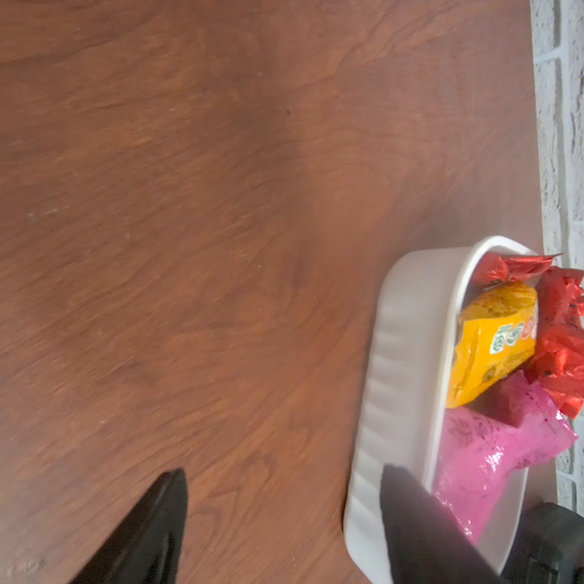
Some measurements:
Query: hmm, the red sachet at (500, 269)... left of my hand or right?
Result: Right, that's it.
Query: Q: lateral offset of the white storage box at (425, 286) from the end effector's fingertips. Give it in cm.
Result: Best guess: 8.4 centimetres to the right.
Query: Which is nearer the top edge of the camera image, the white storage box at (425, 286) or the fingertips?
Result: The white storage box at (425, 286) is closer to the top edge than the fingertips.
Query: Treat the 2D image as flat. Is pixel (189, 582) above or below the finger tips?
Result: In the 2D image, pixel (189, 582) is below the finger tips.
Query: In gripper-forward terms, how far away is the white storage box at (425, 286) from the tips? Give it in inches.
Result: The white storage box at (425, 286): 4.9 inches.
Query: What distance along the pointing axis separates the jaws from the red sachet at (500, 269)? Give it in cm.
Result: 12.7 centimetres more.
